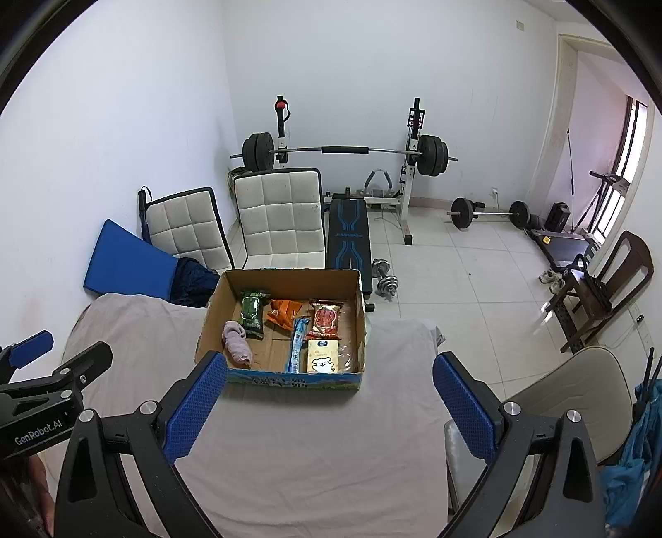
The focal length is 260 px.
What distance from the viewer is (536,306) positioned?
1.374 m

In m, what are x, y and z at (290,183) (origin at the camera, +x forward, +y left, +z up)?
(0.987, 0.175, 0.382)

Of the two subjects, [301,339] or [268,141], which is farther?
[268,141]

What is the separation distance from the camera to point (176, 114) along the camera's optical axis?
94.7cm

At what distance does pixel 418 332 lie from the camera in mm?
571

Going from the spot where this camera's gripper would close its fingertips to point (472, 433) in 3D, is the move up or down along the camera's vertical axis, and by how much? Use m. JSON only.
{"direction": "down", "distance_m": 0.021}

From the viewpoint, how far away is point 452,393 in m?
0.090

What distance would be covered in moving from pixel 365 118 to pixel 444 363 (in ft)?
6.420

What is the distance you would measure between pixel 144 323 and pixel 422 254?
1.671 metres

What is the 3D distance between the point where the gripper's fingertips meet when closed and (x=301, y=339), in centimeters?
43.3

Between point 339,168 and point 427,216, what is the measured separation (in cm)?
84.4

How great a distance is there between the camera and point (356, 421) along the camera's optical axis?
17.15 inches

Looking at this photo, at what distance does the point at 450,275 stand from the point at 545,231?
1407mm

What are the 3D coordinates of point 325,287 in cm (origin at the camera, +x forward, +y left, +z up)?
(59.4, 1.9, -2.4)

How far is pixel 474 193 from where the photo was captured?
6.505 ft

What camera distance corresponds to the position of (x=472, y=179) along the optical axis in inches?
74.45

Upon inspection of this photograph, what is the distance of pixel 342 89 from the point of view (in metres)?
1.465

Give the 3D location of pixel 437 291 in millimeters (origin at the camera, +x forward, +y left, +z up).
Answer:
(1505, -649, -87)

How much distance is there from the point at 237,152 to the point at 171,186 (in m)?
0.919

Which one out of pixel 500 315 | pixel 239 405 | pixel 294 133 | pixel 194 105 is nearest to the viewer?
pixel 239 405

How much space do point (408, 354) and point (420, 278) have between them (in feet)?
3.705

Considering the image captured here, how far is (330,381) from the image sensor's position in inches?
17.14

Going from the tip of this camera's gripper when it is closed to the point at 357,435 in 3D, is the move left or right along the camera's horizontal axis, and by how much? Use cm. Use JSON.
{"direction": "right", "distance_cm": 4.4}

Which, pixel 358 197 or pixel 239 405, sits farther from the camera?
pixel 358 197

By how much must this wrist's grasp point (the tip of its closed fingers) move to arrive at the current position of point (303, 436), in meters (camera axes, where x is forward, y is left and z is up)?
(0.286, 0.059, -0.266)

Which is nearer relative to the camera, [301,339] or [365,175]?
[301,339]

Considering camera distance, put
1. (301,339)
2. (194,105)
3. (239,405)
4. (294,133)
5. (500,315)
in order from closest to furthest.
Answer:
(239,405) → (301,339) → (194,105) → (500,315) → (294,133)
